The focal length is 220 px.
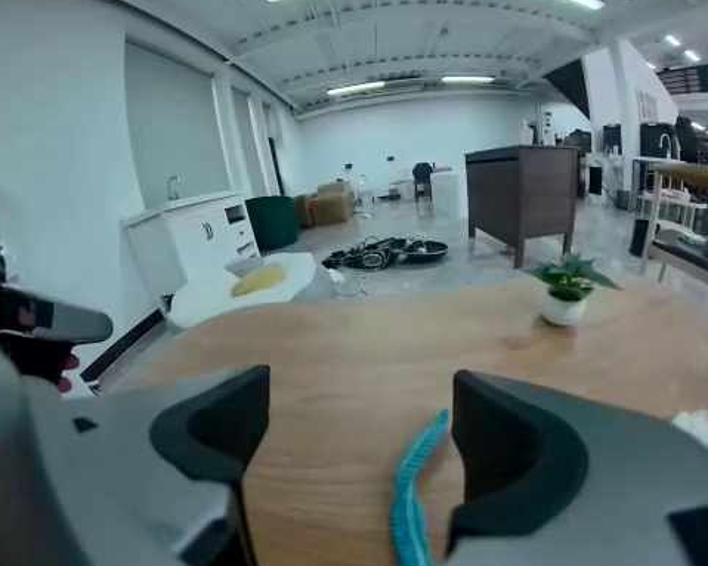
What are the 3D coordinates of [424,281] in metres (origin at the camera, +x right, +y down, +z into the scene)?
(0.434, -0.006, 1.324)

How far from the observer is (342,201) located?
3.449 metres

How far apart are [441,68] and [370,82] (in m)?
1.479

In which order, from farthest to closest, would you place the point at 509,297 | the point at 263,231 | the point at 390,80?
the point at 390,80, the point at 263,231, the point at 509,297

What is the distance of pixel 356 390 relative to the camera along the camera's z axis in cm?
23.0

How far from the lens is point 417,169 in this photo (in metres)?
4.275

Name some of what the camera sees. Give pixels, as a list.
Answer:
- teal strip [407, 516]

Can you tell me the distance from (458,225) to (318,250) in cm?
161.1

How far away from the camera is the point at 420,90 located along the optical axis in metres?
3.866

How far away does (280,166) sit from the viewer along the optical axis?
412.7cm

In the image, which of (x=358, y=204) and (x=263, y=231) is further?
(x=358, y=204)

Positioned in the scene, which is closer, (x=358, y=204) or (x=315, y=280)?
(x=315, y=280)

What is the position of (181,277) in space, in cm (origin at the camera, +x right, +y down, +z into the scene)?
(-113.9, -1.9, 126.4)

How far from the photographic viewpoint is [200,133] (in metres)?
1.968

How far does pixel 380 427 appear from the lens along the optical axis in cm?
18.7

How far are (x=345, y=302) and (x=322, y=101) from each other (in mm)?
5902

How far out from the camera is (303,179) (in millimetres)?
5090

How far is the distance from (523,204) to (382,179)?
14.507 feet
